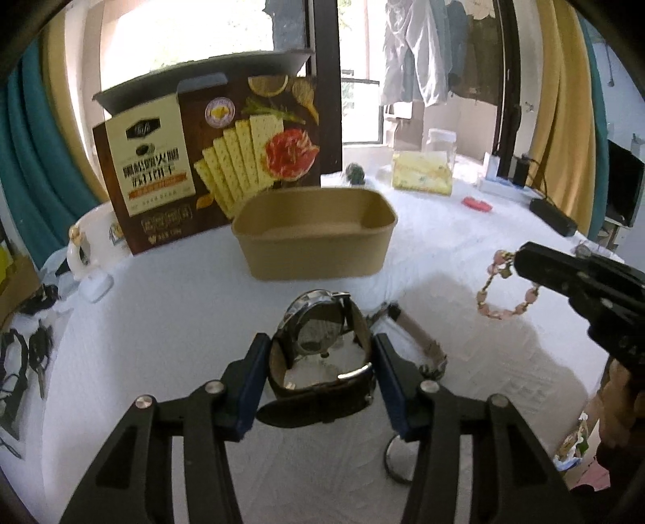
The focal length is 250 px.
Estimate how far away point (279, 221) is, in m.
0.32
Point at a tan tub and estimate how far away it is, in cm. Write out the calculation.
Pixel: (317, 242)
Opposite edges: (235, 236), (393, 229)
Size in pixels = sqrt((393 - 235)^2 + (236 - 229)^2) = 158 px
Real size ≈ 14.6 cm
Distance from the camera = focal length * real size / size in pixels = 250 * 14.6 / 158 = 23.1 cm
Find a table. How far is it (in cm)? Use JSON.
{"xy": [161, 323], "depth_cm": 20.8}
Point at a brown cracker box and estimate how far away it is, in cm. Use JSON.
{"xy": [210, 161], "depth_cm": 28.9}
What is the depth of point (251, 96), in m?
0.26
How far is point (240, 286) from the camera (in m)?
0.25
